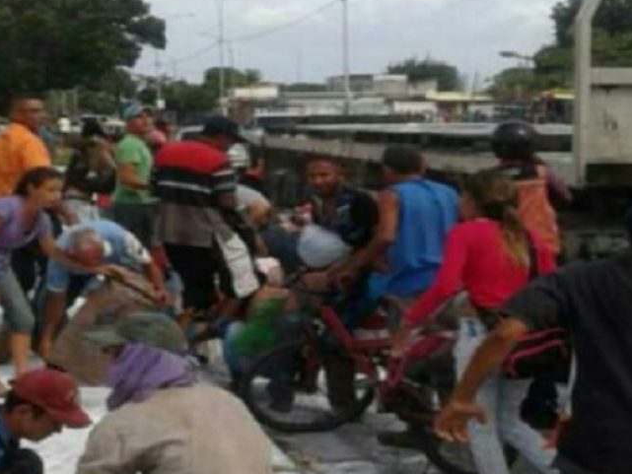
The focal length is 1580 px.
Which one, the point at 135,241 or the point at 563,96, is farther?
the point at 563,96

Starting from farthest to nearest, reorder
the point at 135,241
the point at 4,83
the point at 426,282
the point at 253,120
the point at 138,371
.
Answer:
the point at 4,83 → the point at 253,120 → the point at 135,241 → the point at 426,282 → the point at 138,371

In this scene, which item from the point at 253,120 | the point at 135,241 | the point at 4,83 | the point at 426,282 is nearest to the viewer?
the point at 426,282

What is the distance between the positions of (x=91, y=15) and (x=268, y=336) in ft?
155

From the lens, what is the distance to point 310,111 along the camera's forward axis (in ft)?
117

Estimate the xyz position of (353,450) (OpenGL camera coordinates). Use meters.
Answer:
(0.17, -0.96, -7.07)

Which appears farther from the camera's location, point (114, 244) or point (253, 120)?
point (253, 120)

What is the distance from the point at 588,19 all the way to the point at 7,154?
11.1 ft

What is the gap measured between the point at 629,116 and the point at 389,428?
214cm

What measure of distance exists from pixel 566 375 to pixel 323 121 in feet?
49.1

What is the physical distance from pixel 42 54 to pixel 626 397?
166 feet

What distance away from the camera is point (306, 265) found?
24.3ft

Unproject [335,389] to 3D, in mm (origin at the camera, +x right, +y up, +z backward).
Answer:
(91, -706, -7286)

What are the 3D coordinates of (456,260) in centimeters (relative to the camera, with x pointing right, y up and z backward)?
(53, -9, -595)

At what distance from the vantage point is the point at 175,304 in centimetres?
871

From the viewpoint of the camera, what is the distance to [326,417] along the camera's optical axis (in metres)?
7.37

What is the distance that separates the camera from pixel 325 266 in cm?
727

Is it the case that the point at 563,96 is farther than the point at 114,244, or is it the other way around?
the point at 563,96

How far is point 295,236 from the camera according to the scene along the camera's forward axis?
9023 mm

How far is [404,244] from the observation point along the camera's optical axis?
276 inches

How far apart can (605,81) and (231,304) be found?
2.28 meters

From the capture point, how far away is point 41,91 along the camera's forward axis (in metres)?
52.5

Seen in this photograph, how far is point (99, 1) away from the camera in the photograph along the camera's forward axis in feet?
183
